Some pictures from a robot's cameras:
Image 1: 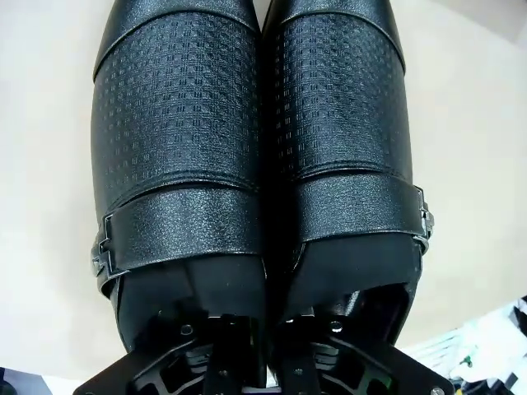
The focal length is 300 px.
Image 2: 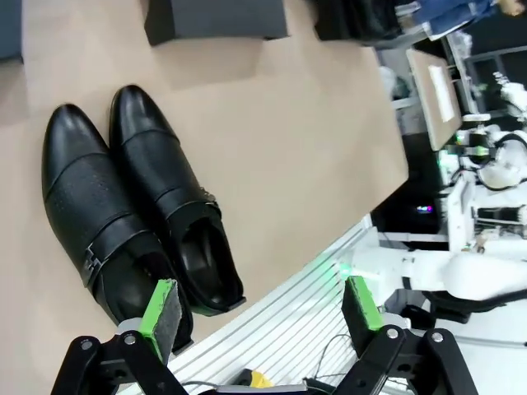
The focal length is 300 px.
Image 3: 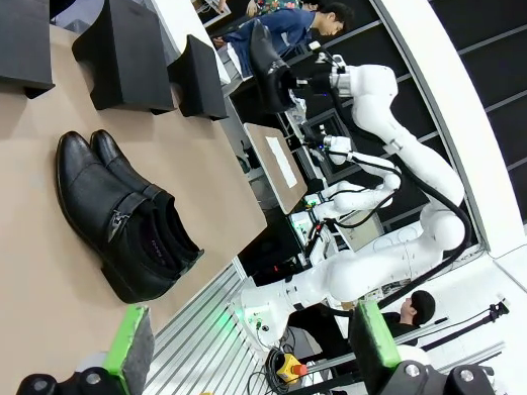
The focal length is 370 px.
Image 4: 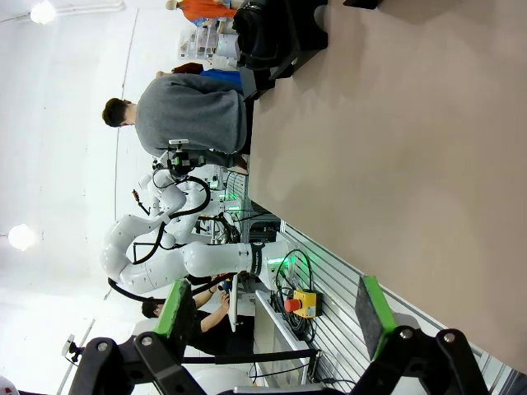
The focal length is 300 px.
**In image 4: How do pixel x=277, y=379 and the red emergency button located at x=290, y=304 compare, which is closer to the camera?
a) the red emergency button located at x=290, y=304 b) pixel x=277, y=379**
a) the red emergency button located at x=290, y=304

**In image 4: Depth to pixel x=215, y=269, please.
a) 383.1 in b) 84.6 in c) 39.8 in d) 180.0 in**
c) 39.8 in

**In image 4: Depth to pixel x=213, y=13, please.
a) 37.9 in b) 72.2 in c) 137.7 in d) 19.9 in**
c) 137.7 in

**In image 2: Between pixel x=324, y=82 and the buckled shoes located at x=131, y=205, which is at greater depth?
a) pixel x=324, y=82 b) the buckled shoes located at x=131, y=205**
a) pixel x=324, y=82

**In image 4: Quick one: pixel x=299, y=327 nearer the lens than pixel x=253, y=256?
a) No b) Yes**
b) Yes

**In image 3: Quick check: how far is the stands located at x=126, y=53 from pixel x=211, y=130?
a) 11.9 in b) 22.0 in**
b) 22.0 in

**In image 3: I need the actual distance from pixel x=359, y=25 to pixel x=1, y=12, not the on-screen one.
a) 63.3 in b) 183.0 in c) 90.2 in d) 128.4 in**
b) 183.0 in

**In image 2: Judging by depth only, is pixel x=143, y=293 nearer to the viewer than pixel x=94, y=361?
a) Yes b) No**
b) No

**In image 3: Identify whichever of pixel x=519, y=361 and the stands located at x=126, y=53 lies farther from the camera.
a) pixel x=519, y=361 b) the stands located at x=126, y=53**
a) pixel x=519, y=361

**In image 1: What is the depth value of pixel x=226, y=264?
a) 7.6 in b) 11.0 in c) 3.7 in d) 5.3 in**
c) 3.7 in

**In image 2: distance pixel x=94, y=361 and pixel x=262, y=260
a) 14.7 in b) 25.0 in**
a) 14.7 in

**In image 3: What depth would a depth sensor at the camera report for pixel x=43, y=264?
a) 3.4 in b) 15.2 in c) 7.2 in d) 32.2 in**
b) 15.2 in

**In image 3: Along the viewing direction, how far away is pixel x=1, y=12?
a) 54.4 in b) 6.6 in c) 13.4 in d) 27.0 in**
c) 13.4 in

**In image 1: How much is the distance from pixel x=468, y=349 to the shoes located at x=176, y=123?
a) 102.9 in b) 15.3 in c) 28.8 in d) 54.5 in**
c) 28.8 in

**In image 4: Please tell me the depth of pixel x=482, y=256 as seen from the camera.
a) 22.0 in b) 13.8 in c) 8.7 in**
c) 8.7 in

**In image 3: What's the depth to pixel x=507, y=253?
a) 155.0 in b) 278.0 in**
a) 155.0 in

